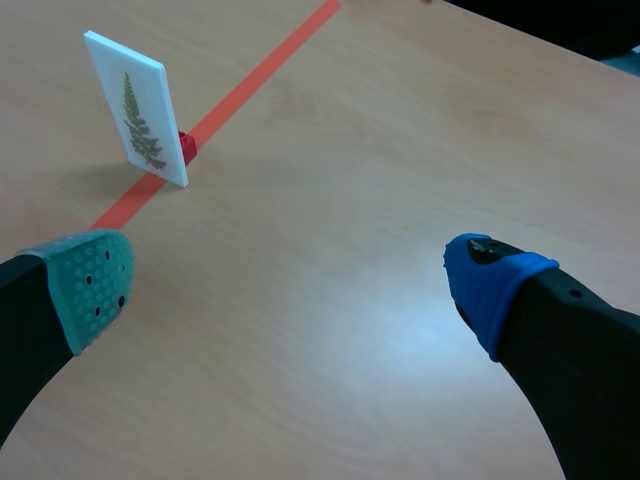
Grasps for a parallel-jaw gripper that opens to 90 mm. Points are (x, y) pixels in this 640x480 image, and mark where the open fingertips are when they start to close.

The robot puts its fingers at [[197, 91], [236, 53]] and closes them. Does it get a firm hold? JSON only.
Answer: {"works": false, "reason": "misses"}

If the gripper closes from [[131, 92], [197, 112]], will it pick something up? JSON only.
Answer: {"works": false, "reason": "finger_hits_object"}

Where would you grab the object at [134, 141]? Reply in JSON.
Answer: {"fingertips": [[82, 82], [188, 97]]}

